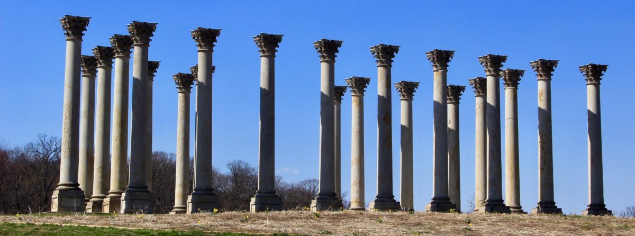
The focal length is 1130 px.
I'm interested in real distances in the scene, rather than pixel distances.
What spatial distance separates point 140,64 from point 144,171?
7082mm

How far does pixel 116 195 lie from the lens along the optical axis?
76.2 metres

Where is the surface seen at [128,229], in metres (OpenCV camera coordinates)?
(-9.07, 5.37, 54.41)

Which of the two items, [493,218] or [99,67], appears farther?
[99,67]

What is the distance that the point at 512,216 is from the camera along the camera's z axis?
229 ft

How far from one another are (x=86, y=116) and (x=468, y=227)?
102ft

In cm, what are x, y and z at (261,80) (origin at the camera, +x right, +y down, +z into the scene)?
(-380, -257, 7719)

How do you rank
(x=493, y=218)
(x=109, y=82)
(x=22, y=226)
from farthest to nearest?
(x=109, y=82) > (x=493, y=218) > (x=22, y=226)

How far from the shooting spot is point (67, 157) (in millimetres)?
73000

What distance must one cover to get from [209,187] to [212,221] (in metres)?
15.1

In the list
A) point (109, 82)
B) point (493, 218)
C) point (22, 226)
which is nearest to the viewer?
point (22, 226)

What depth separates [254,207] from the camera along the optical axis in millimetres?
75500

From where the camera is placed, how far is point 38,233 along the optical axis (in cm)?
5203

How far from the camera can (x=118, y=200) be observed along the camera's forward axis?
75.8 metres

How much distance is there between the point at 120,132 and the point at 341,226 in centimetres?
2324

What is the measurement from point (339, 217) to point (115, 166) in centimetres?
1952

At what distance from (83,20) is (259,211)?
670 inches

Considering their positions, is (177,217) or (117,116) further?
(117,116)

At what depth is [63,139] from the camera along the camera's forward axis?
7375 cm

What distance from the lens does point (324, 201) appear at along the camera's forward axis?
79438 mm

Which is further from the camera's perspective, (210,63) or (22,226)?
(210,63)

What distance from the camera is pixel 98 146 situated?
7838cm

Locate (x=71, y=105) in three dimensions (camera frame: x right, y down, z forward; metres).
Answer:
(-15.89, -0.84, 73.19)
